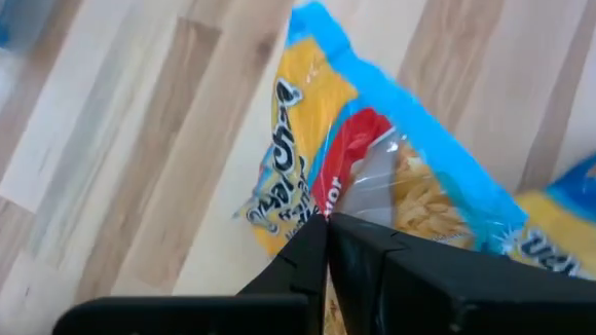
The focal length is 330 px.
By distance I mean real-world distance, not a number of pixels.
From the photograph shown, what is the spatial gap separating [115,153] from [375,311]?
222 mm

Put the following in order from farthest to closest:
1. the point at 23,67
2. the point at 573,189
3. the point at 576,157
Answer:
the point at 23,67 → the point at 576,157 → the point at 573,189

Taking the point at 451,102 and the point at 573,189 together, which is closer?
the point at 573,189

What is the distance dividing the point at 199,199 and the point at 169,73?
9.3cm

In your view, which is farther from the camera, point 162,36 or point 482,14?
point 162,36

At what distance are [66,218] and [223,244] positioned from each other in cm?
11.5

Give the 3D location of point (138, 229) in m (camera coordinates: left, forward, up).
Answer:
(0.107, 0.219, -0.041)

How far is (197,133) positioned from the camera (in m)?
0.224

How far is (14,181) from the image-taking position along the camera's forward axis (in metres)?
0.237

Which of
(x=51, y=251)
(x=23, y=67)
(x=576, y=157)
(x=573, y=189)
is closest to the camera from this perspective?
(x=573, y=189)

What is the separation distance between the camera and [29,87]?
24.8 centimetres

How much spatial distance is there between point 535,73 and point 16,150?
1.167 ft

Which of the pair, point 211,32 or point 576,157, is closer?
point 576,157

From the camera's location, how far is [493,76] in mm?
204

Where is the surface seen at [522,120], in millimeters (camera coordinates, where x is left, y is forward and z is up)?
(-134, 199, 28)

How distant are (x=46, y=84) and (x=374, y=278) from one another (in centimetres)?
28.5

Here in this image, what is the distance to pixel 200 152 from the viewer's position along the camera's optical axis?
222 millimetres

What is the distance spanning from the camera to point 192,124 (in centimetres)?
22.6

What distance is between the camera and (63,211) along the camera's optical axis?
0.228 meters

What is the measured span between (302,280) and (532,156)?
0.192 m

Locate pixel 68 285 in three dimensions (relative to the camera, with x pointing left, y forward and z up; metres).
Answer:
(0.155, 0.220, -0.079)

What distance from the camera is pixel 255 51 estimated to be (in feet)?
0.748

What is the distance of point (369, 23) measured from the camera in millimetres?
220
